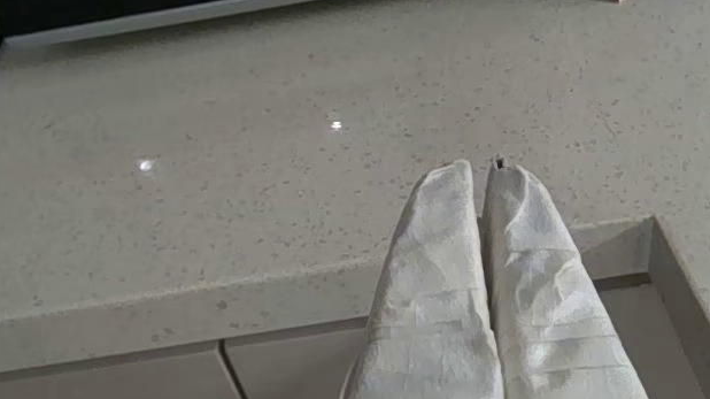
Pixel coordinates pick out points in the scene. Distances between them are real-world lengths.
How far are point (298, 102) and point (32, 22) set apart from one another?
182mm

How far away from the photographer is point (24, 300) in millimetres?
354

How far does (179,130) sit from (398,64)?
5.30 inches

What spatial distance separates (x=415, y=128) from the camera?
0.404 m

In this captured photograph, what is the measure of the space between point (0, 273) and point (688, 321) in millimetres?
323

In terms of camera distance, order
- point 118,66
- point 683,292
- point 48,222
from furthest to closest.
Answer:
point 118,66 → point 48,222 → point 683,292

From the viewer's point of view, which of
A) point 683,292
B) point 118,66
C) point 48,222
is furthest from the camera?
point 118,66

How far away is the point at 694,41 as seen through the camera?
1.382 ft

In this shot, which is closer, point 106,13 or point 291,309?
point 291,309

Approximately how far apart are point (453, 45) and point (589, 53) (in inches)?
3.27

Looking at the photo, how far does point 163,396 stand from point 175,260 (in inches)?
2.73

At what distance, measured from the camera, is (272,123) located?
430 millimetres

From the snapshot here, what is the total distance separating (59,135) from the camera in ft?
1.501

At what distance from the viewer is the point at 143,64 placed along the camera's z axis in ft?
1.653

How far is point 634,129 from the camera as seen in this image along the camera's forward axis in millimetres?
374

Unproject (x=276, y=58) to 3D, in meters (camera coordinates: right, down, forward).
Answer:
(-0.049, -0.089, 0.482)

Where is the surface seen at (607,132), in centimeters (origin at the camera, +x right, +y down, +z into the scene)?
(12.9, -3.4, 37.4)

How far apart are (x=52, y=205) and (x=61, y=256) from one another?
0.045 metres

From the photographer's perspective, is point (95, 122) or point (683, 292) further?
point (95, 122)

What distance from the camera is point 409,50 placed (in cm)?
46.5

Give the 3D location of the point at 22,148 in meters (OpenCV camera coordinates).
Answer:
(-0.196, -0.029, 0.454)

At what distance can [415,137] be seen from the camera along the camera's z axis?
39.7 cm
